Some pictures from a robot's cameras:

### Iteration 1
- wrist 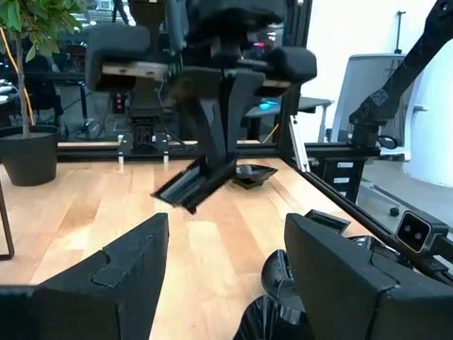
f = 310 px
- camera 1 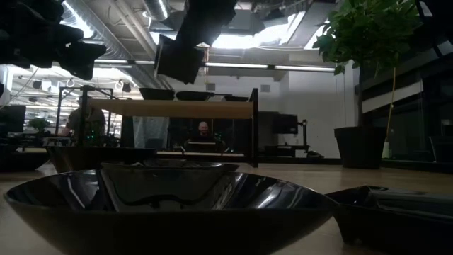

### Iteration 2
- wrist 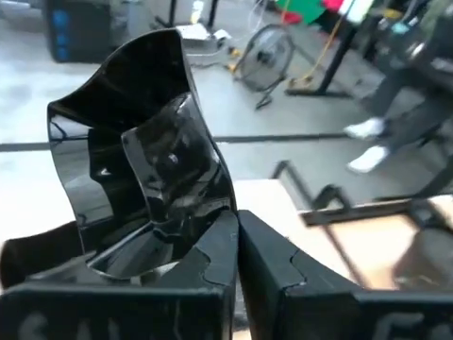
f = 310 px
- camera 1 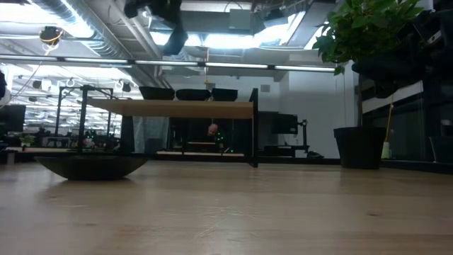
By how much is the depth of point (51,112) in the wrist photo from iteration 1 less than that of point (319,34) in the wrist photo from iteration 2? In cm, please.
164 cm.
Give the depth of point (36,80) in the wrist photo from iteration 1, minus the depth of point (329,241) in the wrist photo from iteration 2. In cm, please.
222 cm.
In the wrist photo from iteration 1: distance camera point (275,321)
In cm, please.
24 cm.
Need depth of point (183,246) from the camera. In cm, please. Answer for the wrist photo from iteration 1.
42 cm.
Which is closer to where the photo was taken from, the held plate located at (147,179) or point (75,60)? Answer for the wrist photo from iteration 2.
The held plate located at (147,179).
